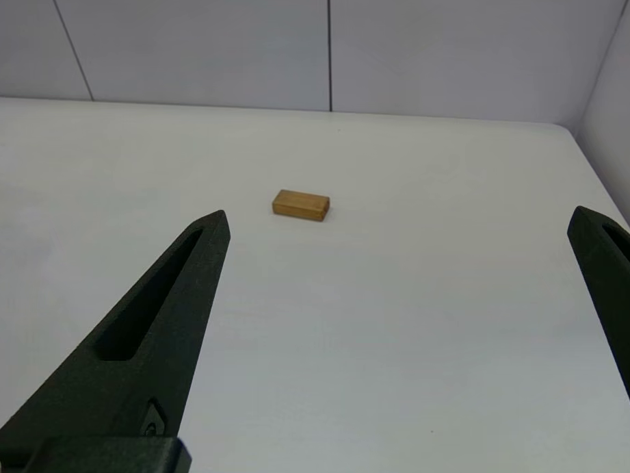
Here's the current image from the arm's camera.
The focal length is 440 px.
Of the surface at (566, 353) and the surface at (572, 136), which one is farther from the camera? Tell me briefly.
the surface at (572, 136)
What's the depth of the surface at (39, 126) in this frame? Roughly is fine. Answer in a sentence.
I'd estimate 69 cm.
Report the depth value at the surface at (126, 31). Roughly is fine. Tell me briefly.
65 cm from the camera.
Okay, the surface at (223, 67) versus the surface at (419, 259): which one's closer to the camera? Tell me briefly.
The surface at (419, 259), by the look of it.
